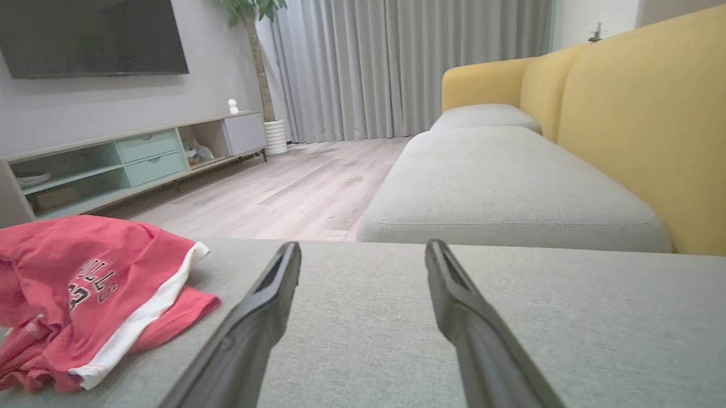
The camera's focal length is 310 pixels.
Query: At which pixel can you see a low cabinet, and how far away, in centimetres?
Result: (114, 162), 186 cm
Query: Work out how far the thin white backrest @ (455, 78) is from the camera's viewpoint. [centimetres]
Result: I don't see the thin white backrest anywhere in the frame.
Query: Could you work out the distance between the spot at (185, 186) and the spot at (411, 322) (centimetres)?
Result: A straight line from the spot at (185, 186) to the spot at (411, 322) would be 272 cm long.
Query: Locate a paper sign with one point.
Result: I can't find the paper sign in this picture.
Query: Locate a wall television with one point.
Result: (81, 26)
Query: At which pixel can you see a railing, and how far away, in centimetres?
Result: I can't spot any railing.
